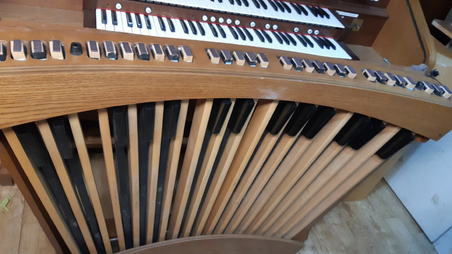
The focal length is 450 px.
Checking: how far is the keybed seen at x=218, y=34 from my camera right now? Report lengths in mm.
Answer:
1416 mm.
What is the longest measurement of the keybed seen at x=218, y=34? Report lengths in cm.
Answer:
80.0 cm.
